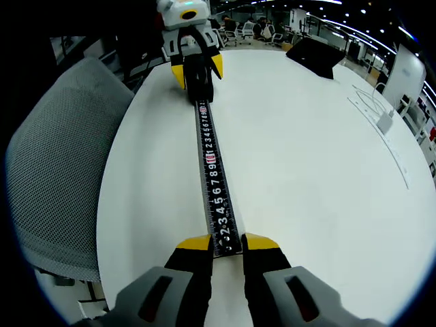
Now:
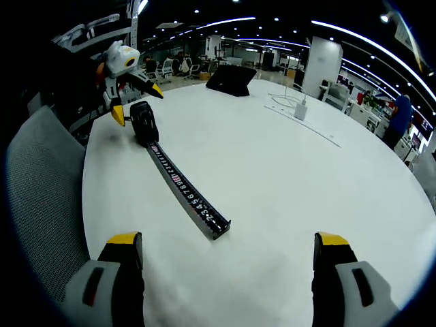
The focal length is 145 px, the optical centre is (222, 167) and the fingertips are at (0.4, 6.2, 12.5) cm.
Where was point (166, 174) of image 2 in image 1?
[201, 149]
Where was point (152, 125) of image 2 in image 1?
[207, 82]
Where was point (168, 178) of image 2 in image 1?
[201, 154]
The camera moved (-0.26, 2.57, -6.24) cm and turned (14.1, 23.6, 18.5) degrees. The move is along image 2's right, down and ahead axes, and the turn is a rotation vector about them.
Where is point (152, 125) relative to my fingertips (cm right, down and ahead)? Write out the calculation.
In image 1: (207, 82)
Lens distortion: too large to triangulate
Depth ≈ 26.1 cm
Right of the camera ≈ -14.2 cm
Down from the camera ≈ -8.5 cm
Offset = (right, down, depth) - fingertips = (-14.2, -8.5, 26.1) - (0.4, 6.2, 12.5) = (-14.6, -14.7, 13.6) cm
Between the fingers? no
